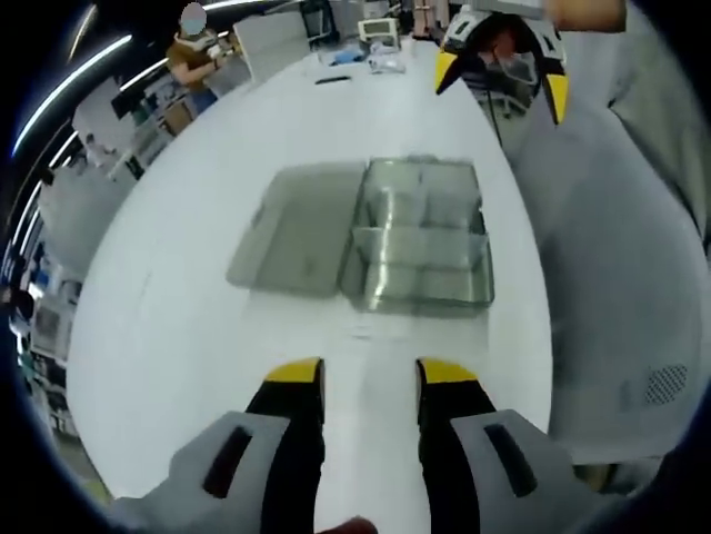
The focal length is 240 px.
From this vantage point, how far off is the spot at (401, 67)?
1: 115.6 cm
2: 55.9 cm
2
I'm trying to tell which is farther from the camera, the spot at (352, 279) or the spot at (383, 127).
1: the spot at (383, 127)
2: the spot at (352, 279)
1
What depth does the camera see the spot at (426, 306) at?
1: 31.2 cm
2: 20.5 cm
2
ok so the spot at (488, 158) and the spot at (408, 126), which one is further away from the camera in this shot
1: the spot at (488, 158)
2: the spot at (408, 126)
2
